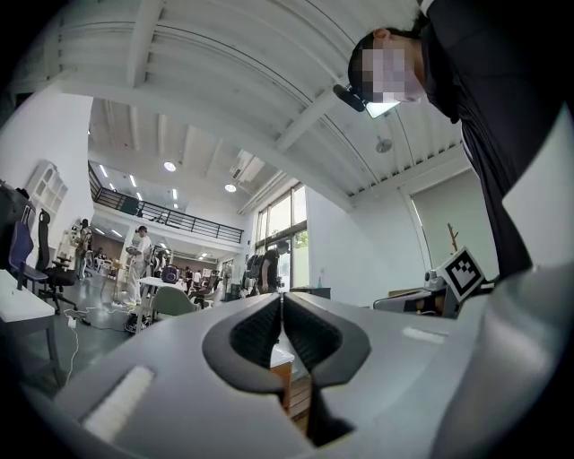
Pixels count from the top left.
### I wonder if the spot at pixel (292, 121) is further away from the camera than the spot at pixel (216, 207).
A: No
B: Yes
A

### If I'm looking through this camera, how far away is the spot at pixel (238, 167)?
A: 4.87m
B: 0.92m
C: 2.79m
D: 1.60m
A

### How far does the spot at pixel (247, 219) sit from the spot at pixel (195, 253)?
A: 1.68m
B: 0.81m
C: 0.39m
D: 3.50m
D

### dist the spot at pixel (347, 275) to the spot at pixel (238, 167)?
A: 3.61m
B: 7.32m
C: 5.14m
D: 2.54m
C

